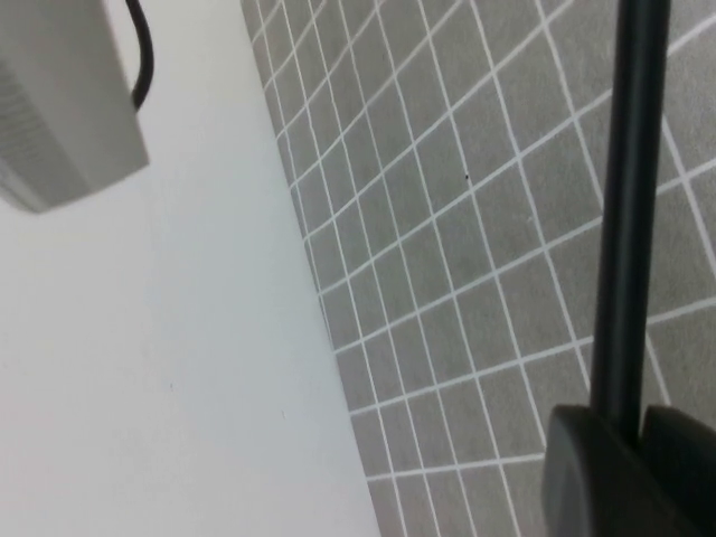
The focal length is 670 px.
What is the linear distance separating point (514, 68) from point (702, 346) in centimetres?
16.4

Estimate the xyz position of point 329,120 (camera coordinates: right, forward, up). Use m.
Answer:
(-0.019, 0.521, 0.121)

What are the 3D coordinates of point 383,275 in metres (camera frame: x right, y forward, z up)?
(0.021, 0.475, 0.001)

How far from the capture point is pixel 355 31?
47.7cm

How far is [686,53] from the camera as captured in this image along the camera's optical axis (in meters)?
0.27

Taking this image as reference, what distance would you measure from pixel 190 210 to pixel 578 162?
31.3 cm

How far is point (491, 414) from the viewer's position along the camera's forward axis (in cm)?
38.9

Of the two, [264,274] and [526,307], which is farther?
[264,274]

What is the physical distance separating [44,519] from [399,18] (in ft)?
1.21

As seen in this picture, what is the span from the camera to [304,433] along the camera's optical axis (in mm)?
503

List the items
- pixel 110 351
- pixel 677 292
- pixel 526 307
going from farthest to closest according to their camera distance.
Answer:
pixel 110 351
pixel 526 307
pixel 677 292

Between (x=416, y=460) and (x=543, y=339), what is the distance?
0.15 m

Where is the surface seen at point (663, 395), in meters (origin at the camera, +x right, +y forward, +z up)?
(0.133, 0.291, -0.051)

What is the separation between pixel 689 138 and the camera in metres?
0.27

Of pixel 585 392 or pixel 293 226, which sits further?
pixel 293 226

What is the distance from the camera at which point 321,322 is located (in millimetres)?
551

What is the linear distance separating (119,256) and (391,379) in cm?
21.0

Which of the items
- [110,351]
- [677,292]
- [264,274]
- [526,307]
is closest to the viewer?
[677,292]

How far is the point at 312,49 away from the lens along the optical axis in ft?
1.75

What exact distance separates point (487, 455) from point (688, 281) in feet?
0.55

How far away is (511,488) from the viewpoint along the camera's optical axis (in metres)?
0.38

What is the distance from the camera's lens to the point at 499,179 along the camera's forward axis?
36.6cm

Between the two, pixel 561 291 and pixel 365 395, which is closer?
pixel 561 291
